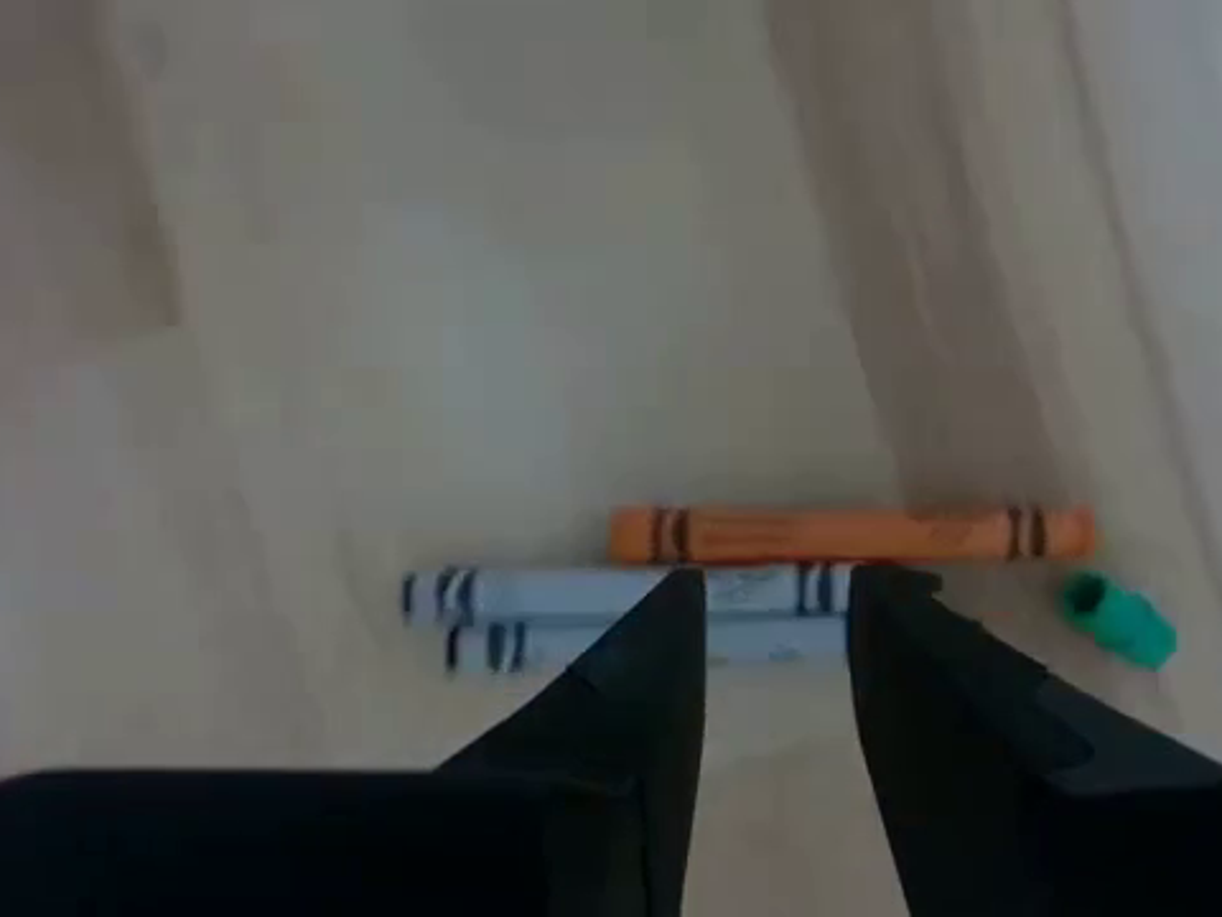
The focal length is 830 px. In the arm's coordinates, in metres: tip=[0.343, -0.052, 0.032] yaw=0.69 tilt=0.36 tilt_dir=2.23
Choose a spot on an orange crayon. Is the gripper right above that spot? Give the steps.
Orange crayon: pixel (706, 536)
Where the gripper would land: (756, 570)
Offset right in the image ≈ -0.008 m
Offset up in the image ≈ 0.006 m
Image right, in the arm's axes = (cos(yaw), sin(yaw)) = (cos(0.69), sin(0.69)) = (0.771, 0.637)
Image up, in the arm's axes = (-sin(yaw), cos(yaw)) = (-0.637, 0.771)
Move = offset right × image right + offset up × image up = -0.008 × (0.771, 0.637) + 0.006 × (-0.637, 0.771) = (-0.010, 0.000) m
Goal = tip + move = (0.343, -0.052) + (-0.010, 0.000) = (0.333, -0.052) m
Length of the move = √((-0.010)² + 0.000²) = 0.010 m
Lined up (within 0.02 m)? 0.010 < 0.02, so yes
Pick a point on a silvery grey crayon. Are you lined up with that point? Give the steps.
Silvery grey crayon: pixel (798, 589)
Where the gripper would land: (756, 570)
Offset right in the image ≈ 0.007 m
Offset up in the image ≈ -0.004 m
Image right, in the arm's axes = (cos(yaw), sin(yaw)) = (cos(0.69), sin(0.69)) = (0.771, 0.637)
Image up, in the arm's axes = (-sin(yaw), cos(yaw)) = (-0.637, 0.771)
Move = offset right × image right + offset up × image up = 0.007 × (0.771, 0.637) + (-0.004) × (-0.637, 0.771) = (0.008, 0.001) m
Goal = tip + move = (0.343, -0.052) + (0.008, 0.001) = (0.351, -0.051) m
Length of the move = √(0.008² + 0.001²) = 0.008 m
Lined up (within 0.02 m)? 0.008 < 0.02, so yes
